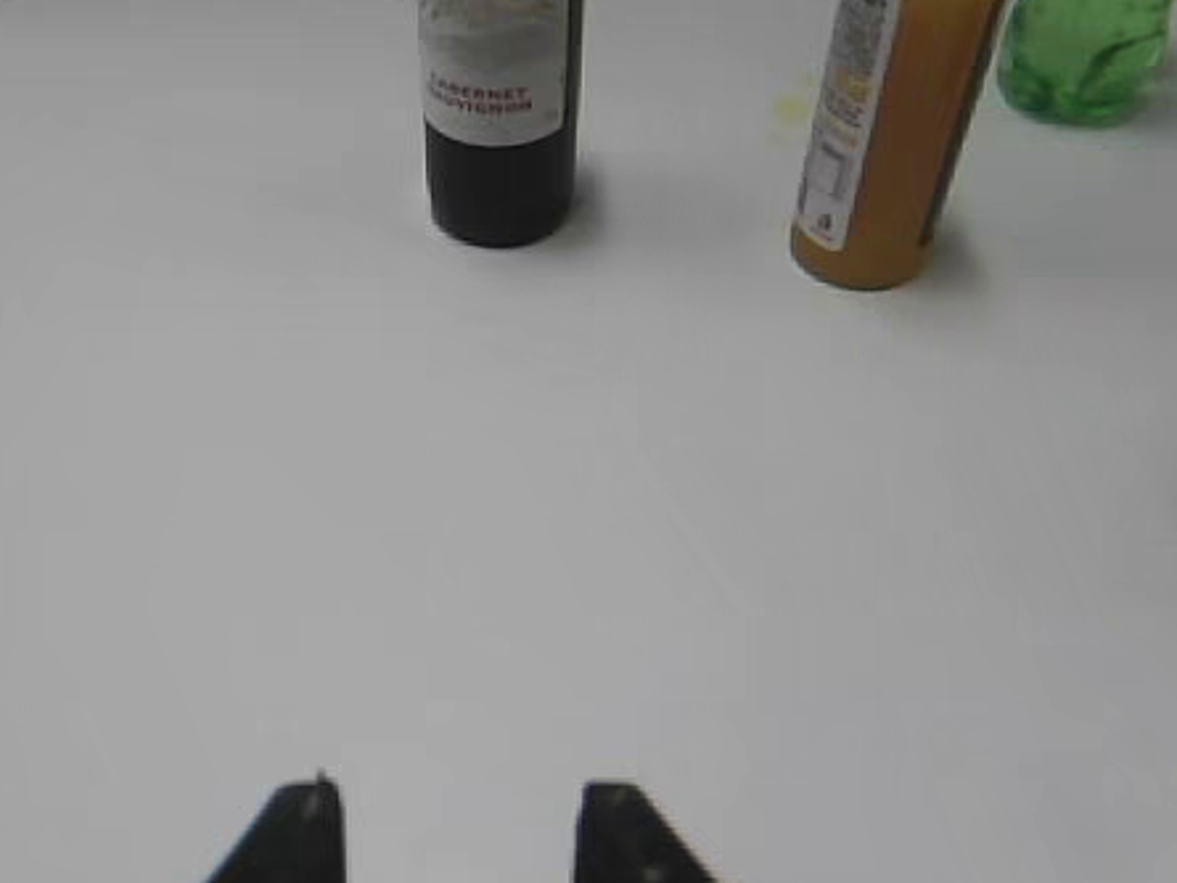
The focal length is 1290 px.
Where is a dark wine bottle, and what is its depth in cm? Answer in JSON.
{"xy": [501, 85], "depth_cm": 46.1}
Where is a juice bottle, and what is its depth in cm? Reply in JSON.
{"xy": [895, 104], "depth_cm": 43.7}
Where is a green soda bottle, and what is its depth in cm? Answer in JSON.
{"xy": [1093, 33], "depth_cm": 51.6}
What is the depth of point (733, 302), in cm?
49.7
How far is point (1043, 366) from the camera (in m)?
0.462
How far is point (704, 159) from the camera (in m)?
0.555
